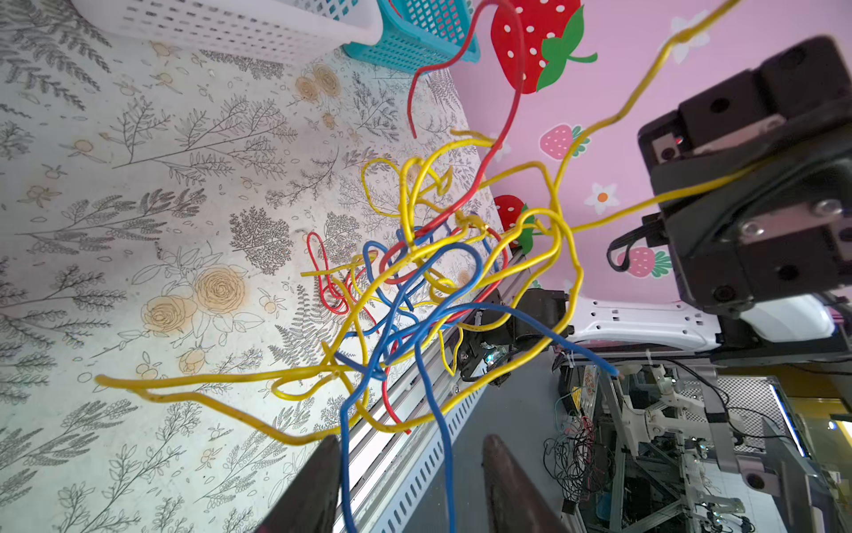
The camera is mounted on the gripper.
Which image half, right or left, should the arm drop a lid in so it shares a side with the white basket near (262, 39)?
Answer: left
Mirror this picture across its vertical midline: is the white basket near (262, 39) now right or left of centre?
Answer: right
